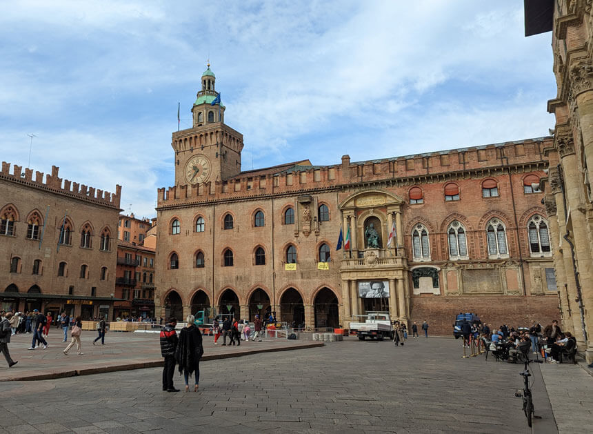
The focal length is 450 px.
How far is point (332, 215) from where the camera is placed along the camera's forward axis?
37.1 m

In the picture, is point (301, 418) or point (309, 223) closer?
point (301, 418)

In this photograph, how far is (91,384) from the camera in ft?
30.2

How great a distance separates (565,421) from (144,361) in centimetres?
1020

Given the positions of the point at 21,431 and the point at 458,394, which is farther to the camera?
the point at 458,394

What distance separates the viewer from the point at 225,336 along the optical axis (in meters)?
20.4

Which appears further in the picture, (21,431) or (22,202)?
(22,202)

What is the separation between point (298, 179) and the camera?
39000 millimetres

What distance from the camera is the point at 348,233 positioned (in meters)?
35.8

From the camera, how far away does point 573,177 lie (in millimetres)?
14812

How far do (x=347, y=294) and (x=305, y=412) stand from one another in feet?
92.1

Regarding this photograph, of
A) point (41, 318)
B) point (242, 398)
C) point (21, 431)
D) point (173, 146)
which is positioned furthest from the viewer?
point (173, 146)

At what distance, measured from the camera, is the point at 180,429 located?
5711 millimetres

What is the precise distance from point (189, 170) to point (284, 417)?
140 ft

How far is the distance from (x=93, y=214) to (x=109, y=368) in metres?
34.7

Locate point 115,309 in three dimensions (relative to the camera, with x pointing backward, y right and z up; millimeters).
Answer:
(-52625, -21253, -10849)

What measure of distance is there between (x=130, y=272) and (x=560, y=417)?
2128 inches

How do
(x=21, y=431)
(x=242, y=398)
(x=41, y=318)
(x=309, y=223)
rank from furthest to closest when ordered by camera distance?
1. (x=309, y=223)
2. (x=41, y=318)
3. (x=242, y=398)
4. (x=21, y=431)

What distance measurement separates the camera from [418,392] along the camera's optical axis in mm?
8789

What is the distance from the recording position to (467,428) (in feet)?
20.1

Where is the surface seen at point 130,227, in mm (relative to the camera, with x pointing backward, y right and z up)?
(-67500, -24975, -1558)

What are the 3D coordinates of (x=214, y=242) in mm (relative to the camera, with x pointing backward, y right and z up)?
(-40938, -7526, -2330)

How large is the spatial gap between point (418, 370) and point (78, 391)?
870 cm
